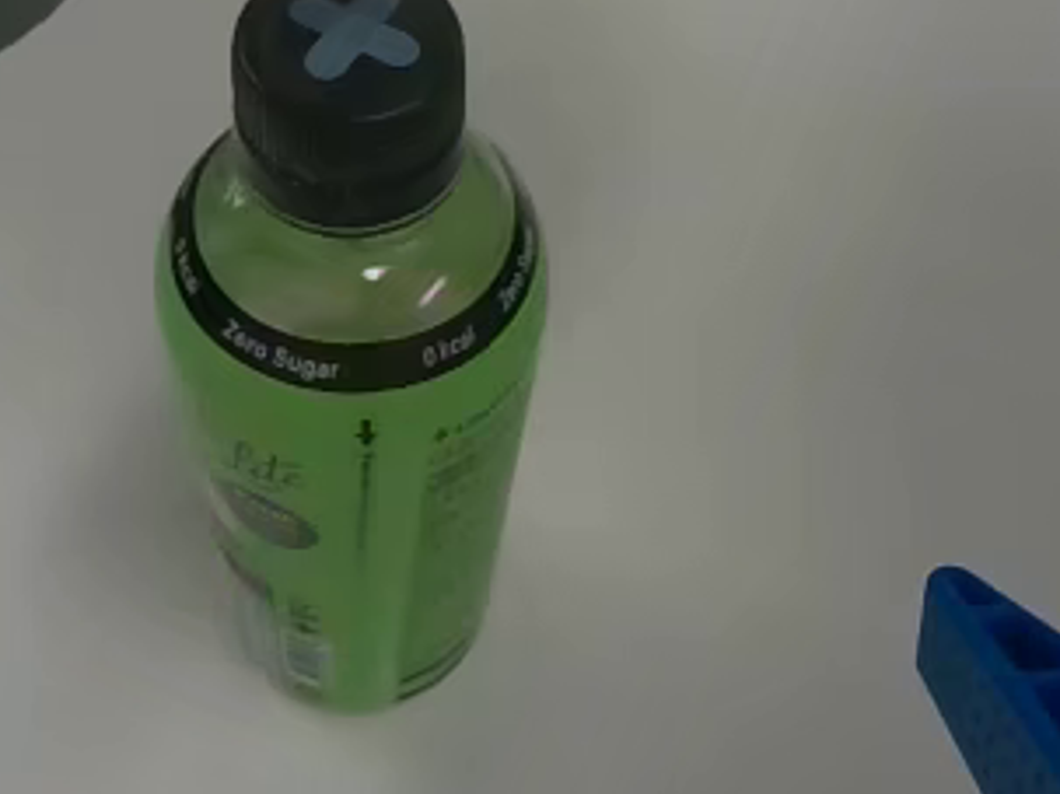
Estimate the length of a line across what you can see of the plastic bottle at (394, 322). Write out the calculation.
True size ≈ 5.8 cm
Edge pixels: (178, 378), (544, 284)
Size in pixels = √((544 - 178)² + (378 - 284)²) = 378 px
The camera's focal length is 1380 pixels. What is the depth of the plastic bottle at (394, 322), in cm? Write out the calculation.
Depth = focal length × true size / size in pixels = 1380 × 5.8 / 378 = 21.2 cm
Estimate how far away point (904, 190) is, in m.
0.42
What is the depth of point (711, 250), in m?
0.41
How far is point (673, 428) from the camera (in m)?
0.37
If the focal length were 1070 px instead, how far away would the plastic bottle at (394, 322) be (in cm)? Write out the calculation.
Depth = focal length × true size / size in pixels = 1070 × 5.8 / 378 = 16.4 cm
